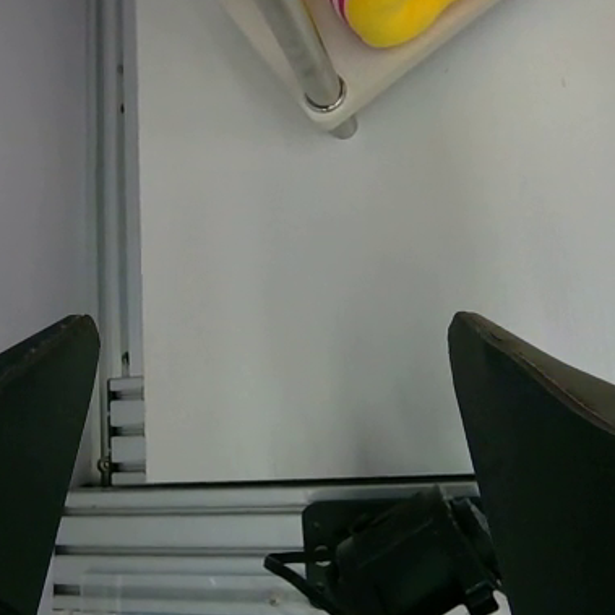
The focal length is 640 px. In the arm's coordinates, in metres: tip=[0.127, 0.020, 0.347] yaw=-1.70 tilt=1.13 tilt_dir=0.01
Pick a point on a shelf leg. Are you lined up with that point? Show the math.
Shelf leg: pixel (275, 5)
Going straight down, the gripper lands at: (409, 379)
Error right in the image ≈ -0.039 m
Error up in the image ≈ 0.184 m
Image right, in the arm's axes = (cos(yaw), sin(yaw)) = (cos(-1.70), sin(-1.70)) = (-0.129, -0.992)
Image up, in the arm's axes = (-sin(yaw), cos(yaw)) = (0.992, -0.129)
Move = error right · image right + error up · image up = -0.039 · (-0.129, -0.992) + 0.184 · (0.992, -0.129) = (0.188, 0.015) m
Goal = tip + move = (0.127, 0.020) + (0.188, 0.015) = (0.315, 0.035) m
Length of the move = √(0.188² + 0.015²) = 0.189 m
Lined up (within 0.02 m)? 0.189 ≥ 0.02, so no
